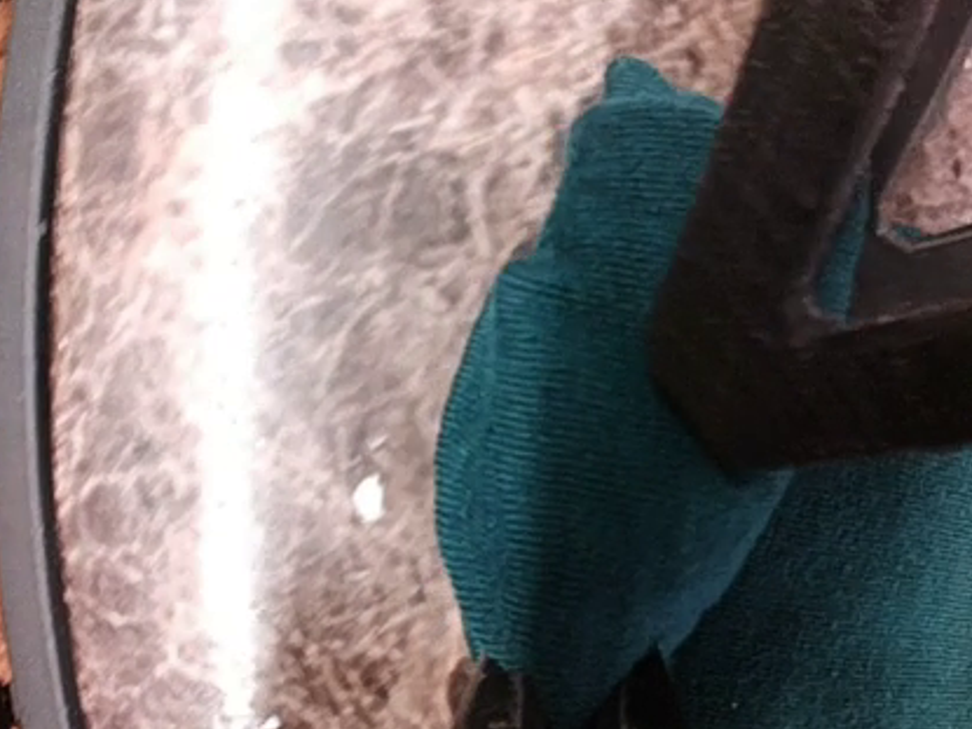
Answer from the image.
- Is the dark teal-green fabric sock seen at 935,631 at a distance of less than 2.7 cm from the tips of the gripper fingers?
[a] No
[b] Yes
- [a]
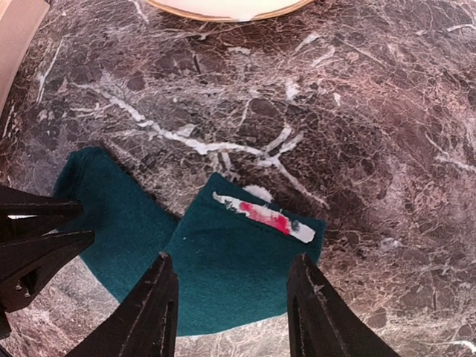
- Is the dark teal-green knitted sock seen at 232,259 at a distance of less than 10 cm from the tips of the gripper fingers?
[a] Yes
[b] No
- [a]
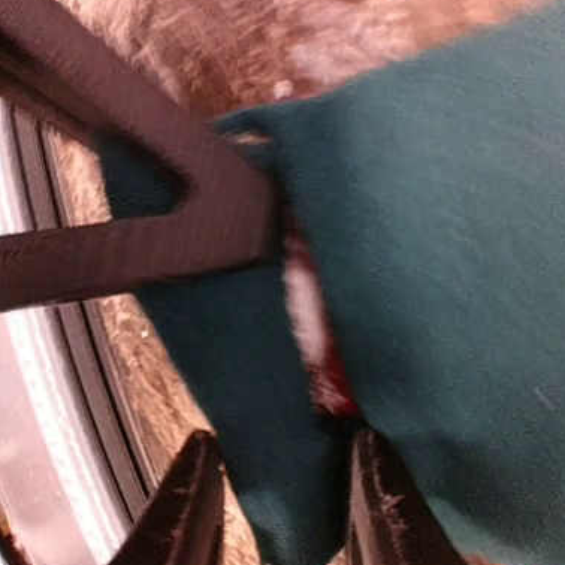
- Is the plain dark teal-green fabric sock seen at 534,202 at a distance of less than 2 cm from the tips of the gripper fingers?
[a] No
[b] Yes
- [a]
